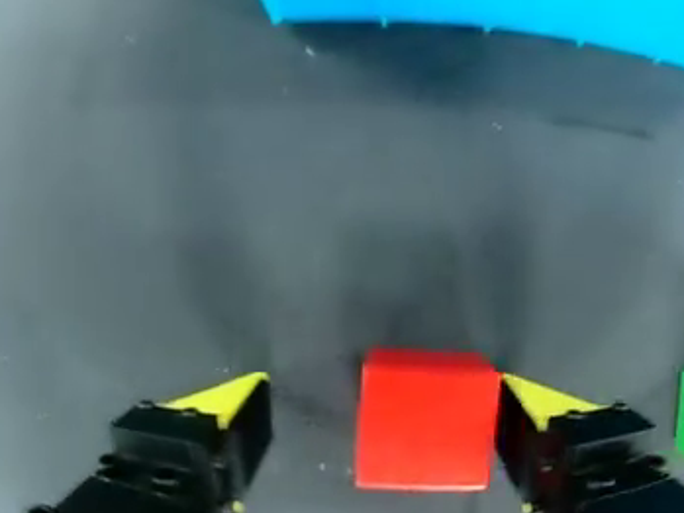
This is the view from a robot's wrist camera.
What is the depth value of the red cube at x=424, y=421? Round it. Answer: around 8cm
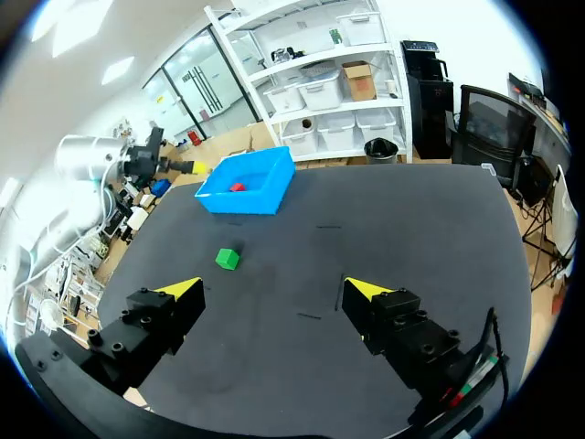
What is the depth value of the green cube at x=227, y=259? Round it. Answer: around 34cm
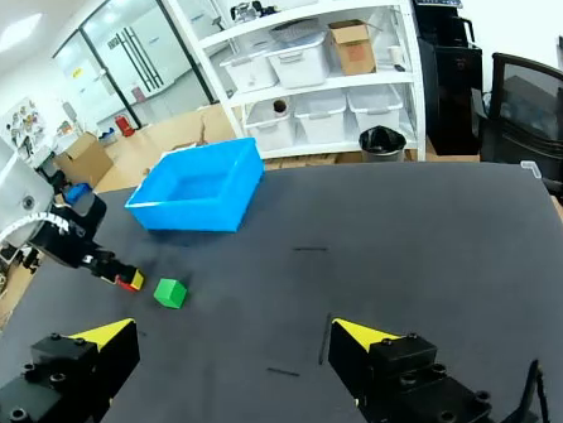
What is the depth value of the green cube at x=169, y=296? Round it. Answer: around 32cm
